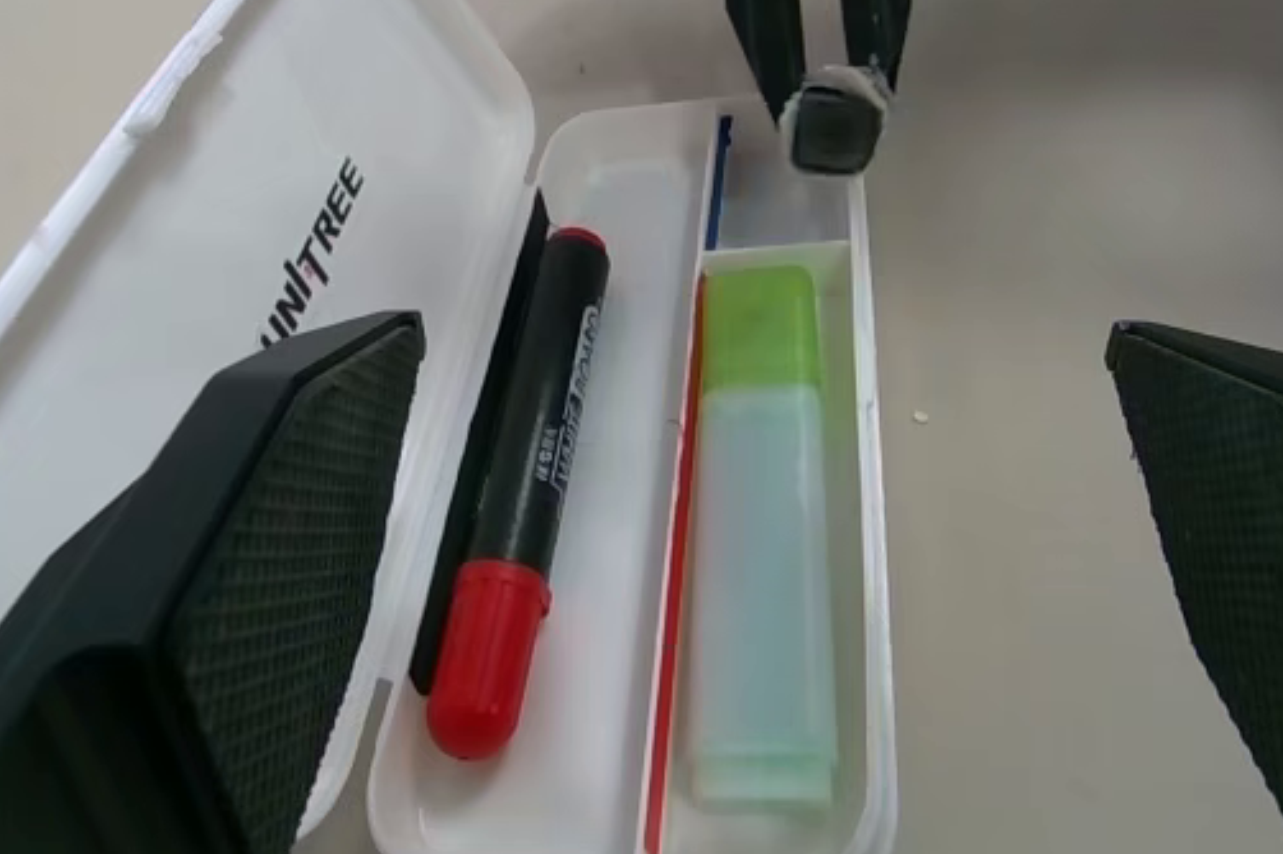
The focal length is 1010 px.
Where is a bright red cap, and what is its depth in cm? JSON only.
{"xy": [502, 597], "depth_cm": 19.2}
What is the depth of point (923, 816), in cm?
16.7
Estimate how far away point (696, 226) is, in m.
0.267
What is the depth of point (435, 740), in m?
0.183
